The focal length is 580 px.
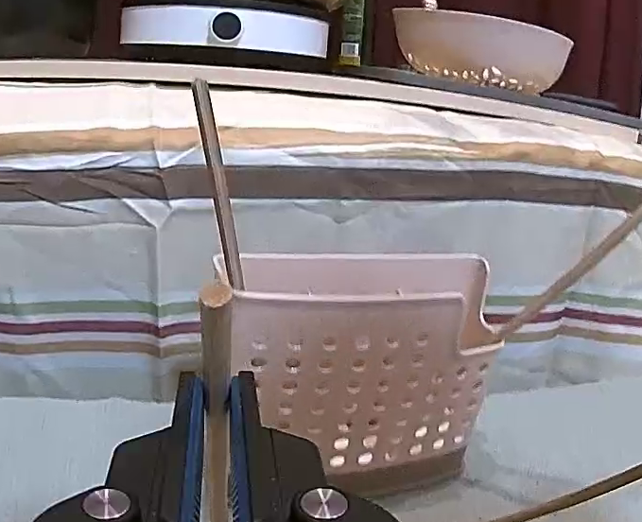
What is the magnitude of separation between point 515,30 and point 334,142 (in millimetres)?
259

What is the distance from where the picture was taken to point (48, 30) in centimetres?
57.8

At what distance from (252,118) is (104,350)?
9.85 inches

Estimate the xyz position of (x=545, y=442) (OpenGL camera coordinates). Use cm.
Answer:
(18.8, -14.6, -43.7)

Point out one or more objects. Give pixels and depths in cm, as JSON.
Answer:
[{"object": "pink perforated holder", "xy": [358, 384], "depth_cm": 33.1}]

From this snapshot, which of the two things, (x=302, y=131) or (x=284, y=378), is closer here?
(x=284, y=378)

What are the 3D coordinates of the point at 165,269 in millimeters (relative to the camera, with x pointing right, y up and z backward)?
(-133, -7, -490)

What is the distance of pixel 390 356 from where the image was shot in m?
0.331

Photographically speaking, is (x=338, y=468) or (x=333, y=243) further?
(x=333, y=243)

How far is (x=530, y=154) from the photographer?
0.546m

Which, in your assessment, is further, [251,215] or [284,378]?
[251,215]

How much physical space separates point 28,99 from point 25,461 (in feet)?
1.017

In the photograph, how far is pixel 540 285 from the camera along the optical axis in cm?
59.3

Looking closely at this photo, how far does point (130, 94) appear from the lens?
1.600 feet

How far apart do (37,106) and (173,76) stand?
0.449ft

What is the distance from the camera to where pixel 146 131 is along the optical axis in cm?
46.1

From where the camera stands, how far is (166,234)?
1.578 ft

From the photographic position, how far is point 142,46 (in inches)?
23.39
